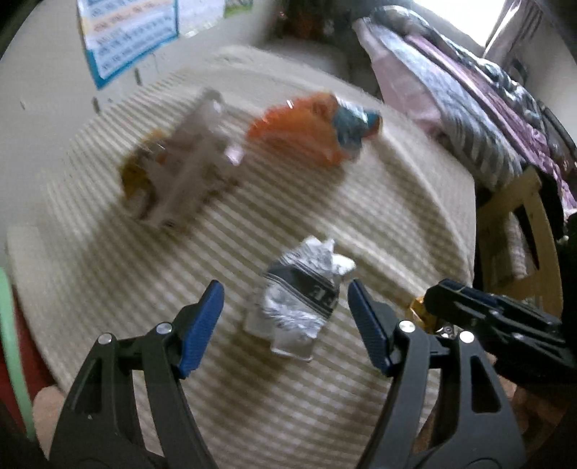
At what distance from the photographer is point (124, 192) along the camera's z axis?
5.58 inches

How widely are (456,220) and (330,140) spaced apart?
0.19 m

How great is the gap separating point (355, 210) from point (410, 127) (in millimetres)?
219

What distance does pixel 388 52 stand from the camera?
54.9 cm

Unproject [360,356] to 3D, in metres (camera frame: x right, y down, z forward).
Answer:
(0.054, 0.096, 0.136)

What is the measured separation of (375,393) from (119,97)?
780 millimetres

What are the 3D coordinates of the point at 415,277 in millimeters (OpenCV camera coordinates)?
(117, 46, 172)

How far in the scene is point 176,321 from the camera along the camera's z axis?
0.08m

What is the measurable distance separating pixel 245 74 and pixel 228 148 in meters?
0.22

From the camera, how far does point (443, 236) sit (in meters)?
0.19

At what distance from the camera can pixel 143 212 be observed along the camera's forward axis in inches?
5.02

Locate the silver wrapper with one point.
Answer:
(303, 296)

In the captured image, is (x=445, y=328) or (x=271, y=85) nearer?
(x=445, y=328)

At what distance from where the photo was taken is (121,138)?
0.616 ft

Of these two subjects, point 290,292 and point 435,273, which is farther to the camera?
point 435,273

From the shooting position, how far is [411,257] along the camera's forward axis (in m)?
0.18

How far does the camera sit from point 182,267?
14.5cm

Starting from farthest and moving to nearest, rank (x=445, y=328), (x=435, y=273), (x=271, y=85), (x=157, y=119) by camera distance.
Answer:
1. (x=271, y=85)
2. (x=157, y=119)
3. (x=435, y=273)
4. (x=445, y=328)
